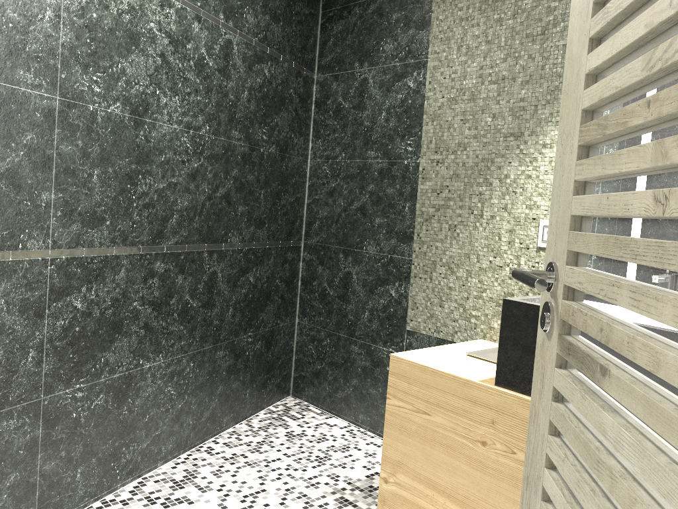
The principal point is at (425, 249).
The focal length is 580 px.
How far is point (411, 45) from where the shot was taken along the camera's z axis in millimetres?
3295

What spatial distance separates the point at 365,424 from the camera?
3.50 m

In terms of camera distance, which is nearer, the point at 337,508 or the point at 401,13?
the point at 337,508

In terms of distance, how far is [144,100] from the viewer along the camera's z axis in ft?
8.08

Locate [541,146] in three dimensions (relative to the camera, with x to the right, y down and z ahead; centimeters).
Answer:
(54, -49, 271)

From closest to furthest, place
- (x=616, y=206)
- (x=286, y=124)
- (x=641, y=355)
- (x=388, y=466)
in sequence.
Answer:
(x=641, y=355)
(x=616, y=206)
(x=388, y=466)
(x=286, y=124)

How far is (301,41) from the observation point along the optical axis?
3672 mm

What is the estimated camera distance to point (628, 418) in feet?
2.72

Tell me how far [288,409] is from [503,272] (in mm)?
1812

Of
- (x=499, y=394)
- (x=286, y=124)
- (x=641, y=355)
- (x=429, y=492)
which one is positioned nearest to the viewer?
(x=641, y=355)

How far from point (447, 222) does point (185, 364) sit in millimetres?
1519

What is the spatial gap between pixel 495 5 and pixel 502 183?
0.90 meters

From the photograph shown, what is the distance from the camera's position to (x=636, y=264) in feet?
2.76

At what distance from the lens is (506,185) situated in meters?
2.84

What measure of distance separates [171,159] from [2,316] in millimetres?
985

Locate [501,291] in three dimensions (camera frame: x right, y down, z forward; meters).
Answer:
(0.37, 0.21, 2.85)

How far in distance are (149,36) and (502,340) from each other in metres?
1.94

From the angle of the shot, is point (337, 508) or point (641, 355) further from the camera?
point (337, 508)

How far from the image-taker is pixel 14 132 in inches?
76.0

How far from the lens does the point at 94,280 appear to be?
7.57 ft

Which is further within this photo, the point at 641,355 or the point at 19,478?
the point at 19,478

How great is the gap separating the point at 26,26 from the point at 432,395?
6.33ft

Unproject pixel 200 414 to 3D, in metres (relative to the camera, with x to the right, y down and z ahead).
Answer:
(-1.19, 0.87, 3.06)
